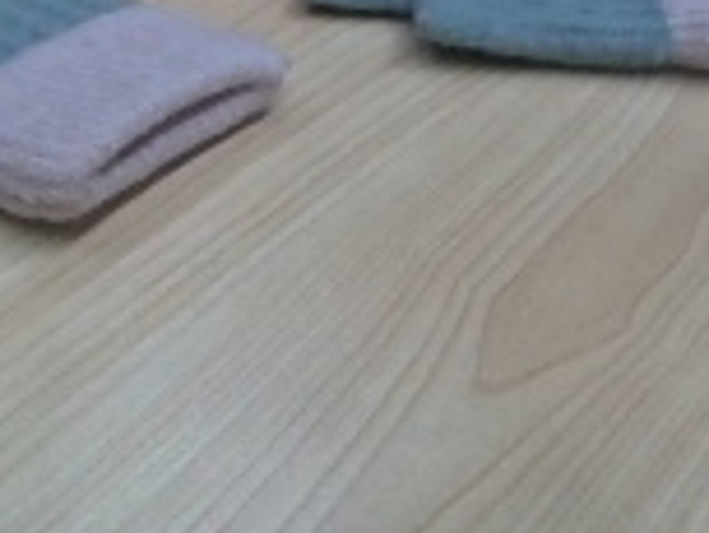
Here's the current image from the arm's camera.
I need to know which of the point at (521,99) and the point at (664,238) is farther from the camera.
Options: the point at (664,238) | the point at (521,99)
the point at (521,99)

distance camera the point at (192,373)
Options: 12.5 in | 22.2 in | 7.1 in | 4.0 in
7.1 in

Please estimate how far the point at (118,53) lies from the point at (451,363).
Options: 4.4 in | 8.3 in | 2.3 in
4.4 in

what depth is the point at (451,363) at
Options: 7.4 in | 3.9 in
7.4 in

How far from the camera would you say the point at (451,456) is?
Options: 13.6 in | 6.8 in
6.8 in

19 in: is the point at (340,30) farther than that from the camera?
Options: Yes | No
No

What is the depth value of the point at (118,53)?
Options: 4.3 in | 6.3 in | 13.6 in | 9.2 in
9.2 in

